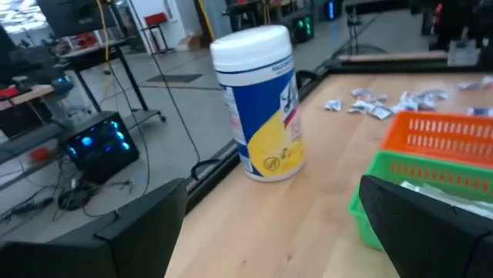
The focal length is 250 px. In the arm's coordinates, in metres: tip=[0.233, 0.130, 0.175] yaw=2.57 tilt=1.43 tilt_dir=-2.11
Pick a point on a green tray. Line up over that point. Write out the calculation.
Green tray: pixel (464, 181)
Going straight down, the gripper lands: below the picture
Offset right in the picture ~ 0.192 m
Offset up in the picture ~ 0.121 m
Picture right, in the arm's axes = (cos(yaw), sin(yaw)) = (cos(2.57), sin(2.57)) = (-0.841, 0.541)
Picture up, in the arm's axes = (-sin(yaw), cos(yaw)) = (-0.541, -0.841)
Move = offset right * picture right + offset up * picture up = 0.192 * (-0.841, 0.541) + 0.121 * (-0.541, -0.841) = (-0.227, 0.002) m
New position = tip + move = (0.233, 0.130) + (-0.227, 0.002) = (0.006, 0.132) m
Length of the move = sqrt((-0.227)**2 + 0.002**2) = 0.227 m
Lined up already (within 0.02 m)? 0.227 >= 0.02, so no
